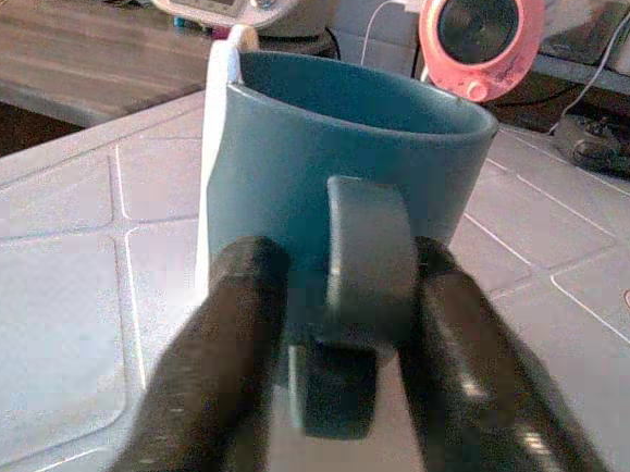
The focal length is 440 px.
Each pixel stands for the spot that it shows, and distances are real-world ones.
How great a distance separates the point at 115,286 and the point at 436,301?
148 mm

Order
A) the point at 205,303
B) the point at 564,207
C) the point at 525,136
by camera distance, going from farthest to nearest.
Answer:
the point at 525,136
the point at 564,207
the point at 205,303

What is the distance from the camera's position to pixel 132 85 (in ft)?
1.389

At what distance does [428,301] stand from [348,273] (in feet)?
0.044

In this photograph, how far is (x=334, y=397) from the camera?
83mm

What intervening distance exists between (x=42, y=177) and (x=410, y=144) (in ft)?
0.755

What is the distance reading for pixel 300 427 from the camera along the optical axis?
87mm

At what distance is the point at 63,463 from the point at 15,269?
9.6 cm

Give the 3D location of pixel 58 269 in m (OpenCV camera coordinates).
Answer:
(-0.107, 0.014, 0.181)

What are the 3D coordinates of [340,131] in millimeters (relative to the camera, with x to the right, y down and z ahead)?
(5, -21, 87)

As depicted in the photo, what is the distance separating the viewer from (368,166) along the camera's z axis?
3.53 inches

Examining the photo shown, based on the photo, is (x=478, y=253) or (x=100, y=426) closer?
(x=100, y=426)

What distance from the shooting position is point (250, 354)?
0.204ft

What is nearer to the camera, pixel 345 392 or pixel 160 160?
pixel 345 392

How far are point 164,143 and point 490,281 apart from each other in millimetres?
232

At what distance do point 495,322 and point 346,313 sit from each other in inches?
0.90

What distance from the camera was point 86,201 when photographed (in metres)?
0.230

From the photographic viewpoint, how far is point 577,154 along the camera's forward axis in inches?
17.50

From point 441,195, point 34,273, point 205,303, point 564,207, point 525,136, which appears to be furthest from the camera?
point 525,136

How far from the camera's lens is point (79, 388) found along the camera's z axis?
134mm

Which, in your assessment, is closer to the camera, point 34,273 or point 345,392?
point 345,392

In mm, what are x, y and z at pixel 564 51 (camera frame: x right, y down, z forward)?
(273, -202, 483)

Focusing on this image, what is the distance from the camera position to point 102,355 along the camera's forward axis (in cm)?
14.7
